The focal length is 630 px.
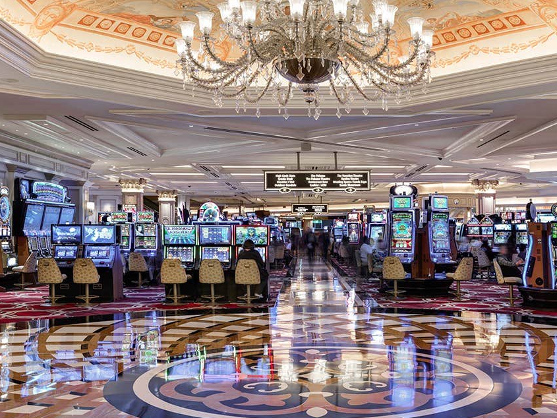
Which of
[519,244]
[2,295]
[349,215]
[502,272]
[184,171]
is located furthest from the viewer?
[349,215]

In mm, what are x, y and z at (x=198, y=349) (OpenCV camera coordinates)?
(-743, 1306, 5946)

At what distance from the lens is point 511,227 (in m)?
15.3

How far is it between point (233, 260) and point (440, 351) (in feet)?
17.2

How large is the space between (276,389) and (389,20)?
2.79 meters

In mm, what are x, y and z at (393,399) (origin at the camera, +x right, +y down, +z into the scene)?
(752, 1238, 4112)

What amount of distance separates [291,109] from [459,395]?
17.4 feet

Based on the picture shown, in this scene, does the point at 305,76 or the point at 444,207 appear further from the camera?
the point at 444,207

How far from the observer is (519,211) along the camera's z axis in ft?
93.1

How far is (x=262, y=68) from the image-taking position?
5211mm

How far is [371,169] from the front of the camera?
57.1 ft

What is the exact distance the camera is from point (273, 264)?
1967 centimetres

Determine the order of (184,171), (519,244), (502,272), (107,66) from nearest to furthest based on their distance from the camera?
(107,66), (502,272), (519,244), (184,171)

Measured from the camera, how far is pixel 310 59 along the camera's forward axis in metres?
4.68

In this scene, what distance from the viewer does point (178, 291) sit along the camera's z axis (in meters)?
10.3

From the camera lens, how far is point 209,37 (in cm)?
497

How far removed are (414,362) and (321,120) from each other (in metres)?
5.42

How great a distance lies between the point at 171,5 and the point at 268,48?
2.24m

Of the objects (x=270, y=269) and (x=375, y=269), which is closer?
(x=375, y=269)

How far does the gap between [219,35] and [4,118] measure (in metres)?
4.11

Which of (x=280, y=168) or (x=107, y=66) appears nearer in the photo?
(x=107, y=66)

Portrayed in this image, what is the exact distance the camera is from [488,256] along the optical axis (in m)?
15.1

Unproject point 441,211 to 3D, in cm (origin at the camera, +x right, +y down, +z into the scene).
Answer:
(309, 6, 1190)
